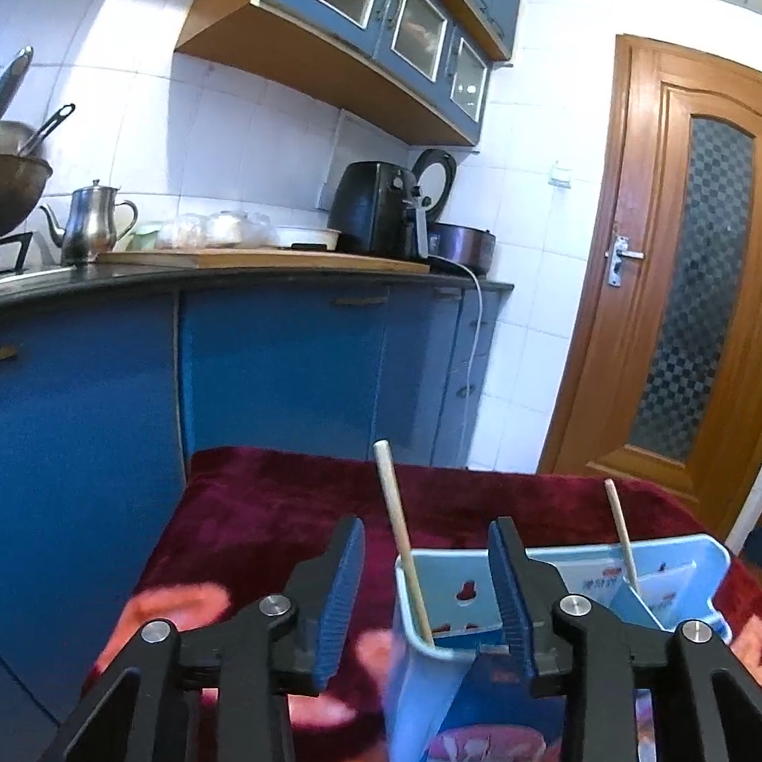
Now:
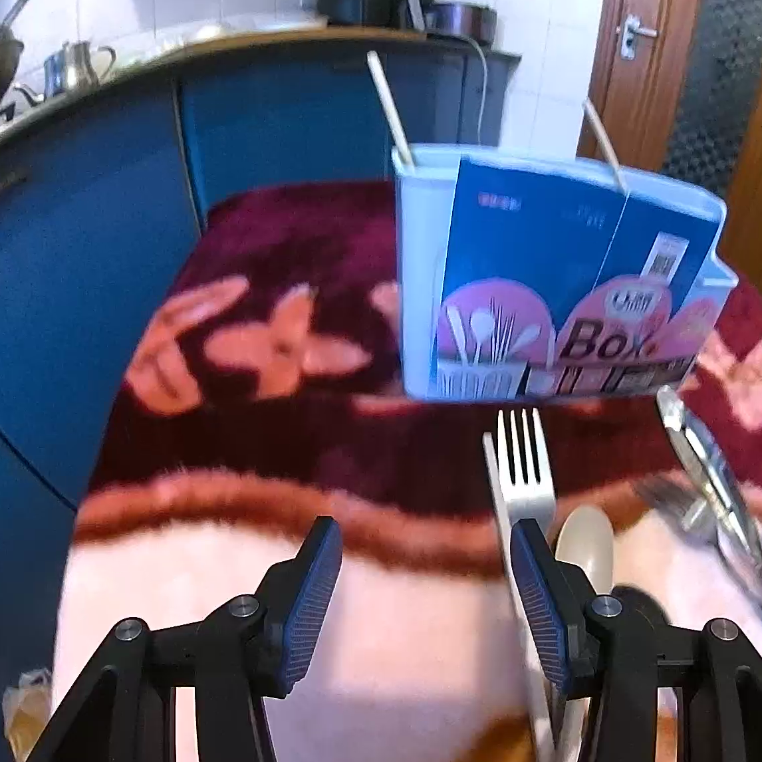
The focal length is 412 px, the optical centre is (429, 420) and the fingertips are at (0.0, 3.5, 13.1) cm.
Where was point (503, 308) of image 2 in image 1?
[497, 738]
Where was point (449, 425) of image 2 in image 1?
out of view
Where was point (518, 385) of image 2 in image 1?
out of view
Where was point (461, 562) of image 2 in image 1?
out of view
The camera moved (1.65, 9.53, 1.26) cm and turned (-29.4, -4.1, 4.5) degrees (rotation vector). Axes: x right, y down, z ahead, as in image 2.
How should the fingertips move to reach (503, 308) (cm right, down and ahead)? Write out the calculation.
Match in image 1: (497, 738)
Lens distortion: too large to triangulate
Estimated depth ~ 16.5 cm
Right of the camera ~ 3.1 cm
Down from the camera ~ -4.7 cm
From the fingertips = (right, down, depth) - fingertips = (3.1, -4.7, 16.5) - (0.0, 3.5, 13.1) = (3.1, -8.2, 3.4) cm
Between the fingers? no
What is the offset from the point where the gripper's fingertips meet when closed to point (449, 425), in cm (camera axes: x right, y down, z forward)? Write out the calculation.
Match in image 1: out of view, so can't triangulate
Estimated depth ~ 19.6 cm
Right of the camera = (x - centre x) * depth / focal length = (449 - 429) * 19.6 / 412 = 1.0 cm
Down from the camera = (y - centre y) * depth / focal length = (425 - 420) * 19.6 / 412 = 0.2 cm
From the fingertips = (right, down, depth) - fingertips = (1.0, 0.2, 19.6) - (0.0, 3.5, 13.1) = (1.0, -3.3, 6.5) cm
Between the fingers? no
